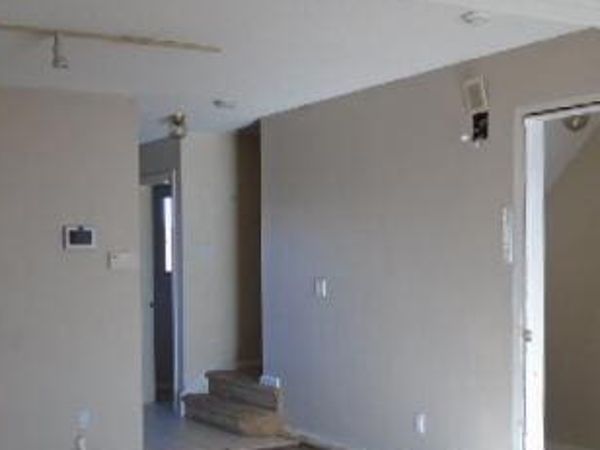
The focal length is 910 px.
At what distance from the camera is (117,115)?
234 inches

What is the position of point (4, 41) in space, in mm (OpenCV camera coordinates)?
(-1453, -896, 4486)

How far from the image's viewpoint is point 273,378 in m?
6.86

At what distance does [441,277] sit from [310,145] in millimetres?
1629

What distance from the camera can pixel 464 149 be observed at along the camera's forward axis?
5204 millimetres

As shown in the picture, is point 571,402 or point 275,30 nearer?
point 275,30

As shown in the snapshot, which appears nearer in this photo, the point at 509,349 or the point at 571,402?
the point at 509,349

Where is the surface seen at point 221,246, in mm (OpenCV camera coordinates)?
(-682, 188, 7789)

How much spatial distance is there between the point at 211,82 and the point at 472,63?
5.14 ft

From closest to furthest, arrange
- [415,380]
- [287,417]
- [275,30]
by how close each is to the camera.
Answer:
1. [275,30]
2. [415,380]
3. [287,417]

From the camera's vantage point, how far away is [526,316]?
4.76m

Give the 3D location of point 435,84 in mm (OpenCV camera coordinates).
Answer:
(784, -809, 5418)

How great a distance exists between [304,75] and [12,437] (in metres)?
2.87

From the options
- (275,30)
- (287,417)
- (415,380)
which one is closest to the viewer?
(275,30)

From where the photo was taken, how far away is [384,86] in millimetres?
5803

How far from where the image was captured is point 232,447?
6377 millimetres

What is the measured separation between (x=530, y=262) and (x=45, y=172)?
300 centimetres

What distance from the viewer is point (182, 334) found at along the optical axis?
7.61 meters

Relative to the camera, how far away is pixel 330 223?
629 centimetres

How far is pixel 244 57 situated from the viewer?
16.3 feet

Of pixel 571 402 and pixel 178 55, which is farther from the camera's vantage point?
pixel 571 402

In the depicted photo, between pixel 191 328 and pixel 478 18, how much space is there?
422 cm

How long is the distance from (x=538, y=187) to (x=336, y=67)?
4.36ft
